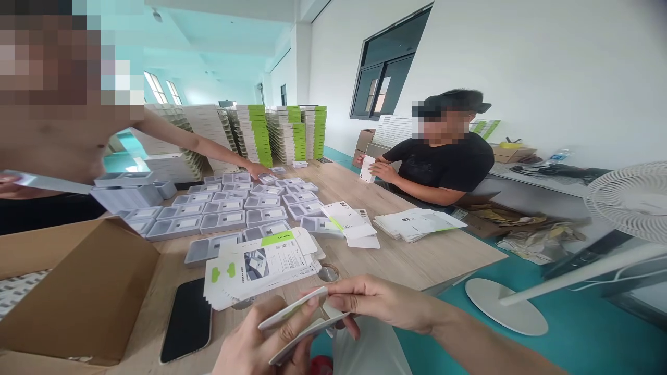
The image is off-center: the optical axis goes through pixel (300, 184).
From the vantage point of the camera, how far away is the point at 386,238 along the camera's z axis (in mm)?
505

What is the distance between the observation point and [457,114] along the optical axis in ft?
2.222

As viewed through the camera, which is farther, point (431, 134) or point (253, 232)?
point (431, 134)

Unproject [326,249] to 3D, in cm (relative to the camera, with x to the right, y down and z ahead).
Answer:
(7.6, 24.9, 47.0)

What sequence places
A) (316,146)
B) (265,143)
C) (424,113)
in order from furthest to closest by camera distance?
(316,146), (265,143), (424,113)

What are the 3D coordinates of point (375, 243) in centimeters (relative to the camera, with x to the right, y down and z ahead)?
(21.1, 22.0, 45.5)

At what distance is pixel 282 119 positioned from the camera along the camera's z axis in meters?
1.016

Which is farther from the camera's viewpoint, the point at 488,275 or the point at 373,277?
the point at 488,275

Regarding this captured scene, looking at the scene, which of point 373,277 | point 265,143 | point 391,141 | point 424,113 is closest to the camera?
point 373,277

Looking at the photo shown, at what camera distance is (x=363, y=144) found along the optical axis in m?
2.443

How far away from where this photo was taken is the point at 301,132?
1.040 metres

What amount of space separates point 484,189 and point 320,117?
178.5 centimetres

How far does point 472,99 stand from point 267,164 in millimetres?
1019

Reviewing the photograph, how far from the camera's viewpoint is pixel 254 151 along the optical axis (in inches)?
38.89

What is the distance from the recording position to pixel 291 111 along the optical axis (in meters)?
1.010

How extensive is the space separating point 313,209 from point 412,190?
491mm

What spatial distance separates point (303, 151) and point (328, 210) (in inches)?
27.40

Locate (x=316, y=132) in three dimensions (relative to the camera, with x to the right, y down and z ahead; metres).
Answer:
(0.114, -0.487, 1.123)

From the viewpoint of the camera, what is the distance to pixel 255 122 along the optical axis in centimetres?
89.4

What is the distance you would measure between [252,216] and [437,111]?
0.979 meters

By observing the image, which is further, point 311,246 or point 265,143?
point 265,143

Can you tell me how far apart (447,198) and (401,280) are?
0.583m

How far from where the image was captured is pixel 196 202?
67.0cm
